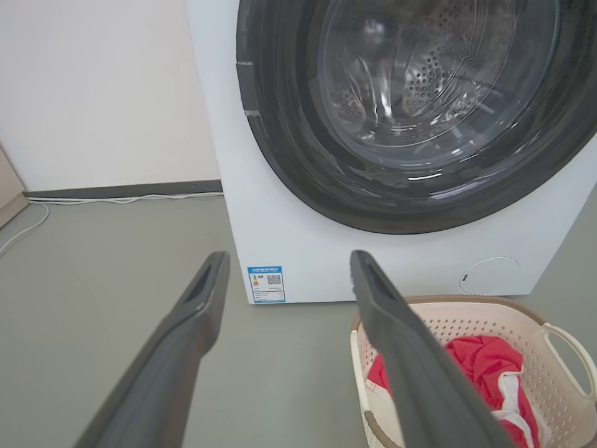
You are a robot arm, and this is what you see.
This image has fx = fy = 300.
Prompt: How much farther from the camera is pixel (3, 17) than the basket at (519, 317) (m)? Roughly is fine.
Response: 0.43

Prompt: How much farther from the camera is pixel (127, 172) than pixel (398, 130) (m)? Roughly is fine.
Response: 0.77

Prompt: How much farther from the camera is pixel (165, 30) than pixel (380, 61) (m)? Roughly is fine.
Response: 0.52

